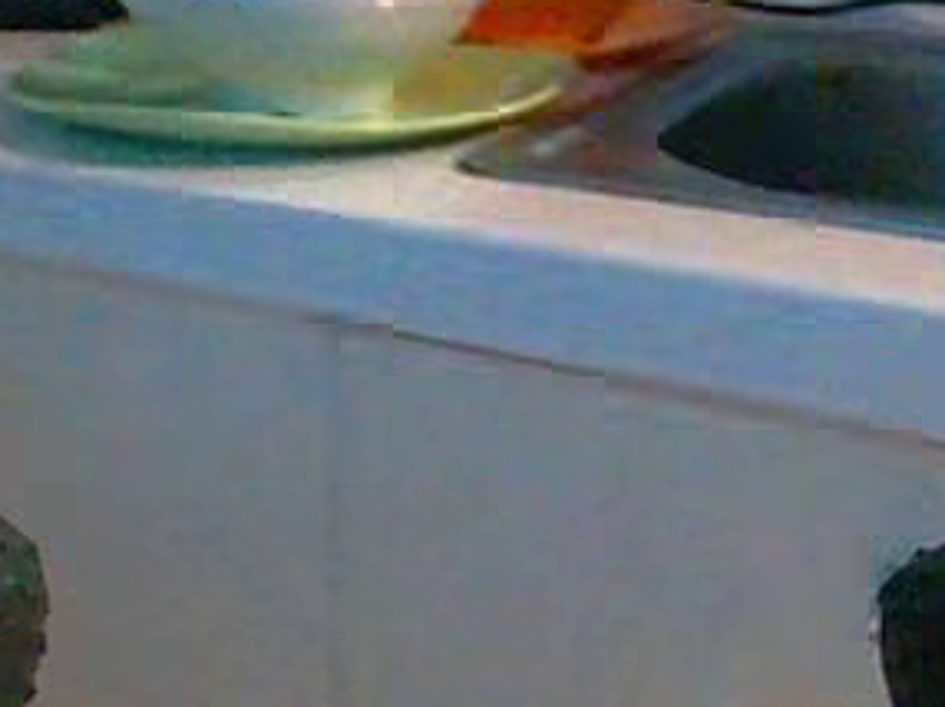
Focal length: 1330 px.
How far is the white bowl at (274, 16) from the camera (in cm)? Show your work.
Actual size ≈ 12.6 cm
Endpoints: (130, 16), (470, 16)
Apparent size = 470 − 130 = 340 px
Distance from the camera = focal length × actual size ÷ apparent size = 1330 × 12.6 ÷ 340 = 49.3 cm
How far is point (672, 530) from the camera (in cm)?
39.3
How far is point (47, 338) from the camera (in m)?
0.49
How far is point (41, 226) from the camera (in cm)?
46.5
